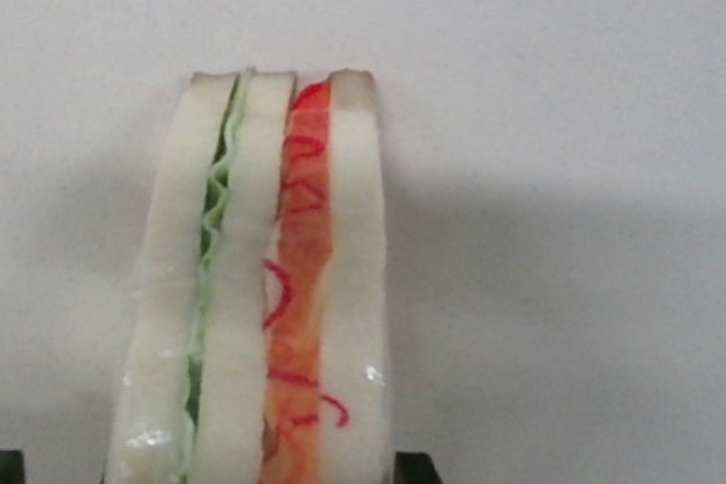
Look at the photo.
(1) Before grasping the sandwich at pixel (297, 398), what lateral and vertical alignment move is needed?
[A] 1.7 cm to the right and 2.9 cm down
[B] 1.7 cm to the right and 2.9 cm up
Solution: B
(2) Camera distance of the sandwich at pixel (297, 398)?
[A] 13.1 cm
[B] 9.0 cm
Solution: A
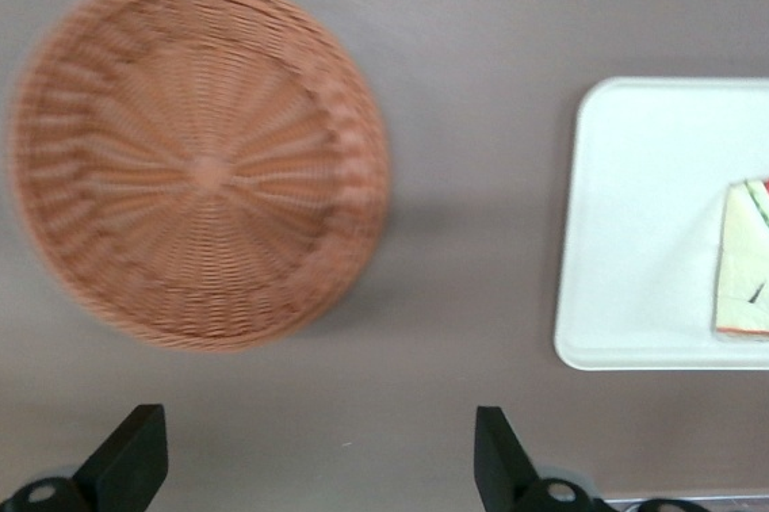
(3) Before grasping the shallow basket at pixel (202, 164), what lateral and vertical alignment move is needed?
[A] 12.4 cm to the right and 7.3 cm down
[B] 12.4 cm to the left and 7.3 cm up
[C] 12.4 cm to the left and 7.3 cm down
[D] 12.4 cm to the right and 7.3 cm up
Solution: B
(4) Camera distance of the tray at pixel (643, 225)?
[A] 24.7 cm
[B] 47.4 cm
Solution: B
